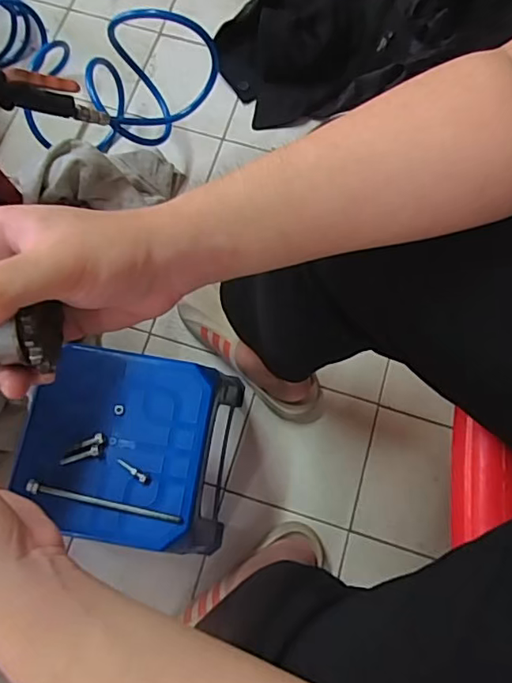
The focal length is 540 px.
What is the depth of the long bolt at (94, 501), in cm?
60.6
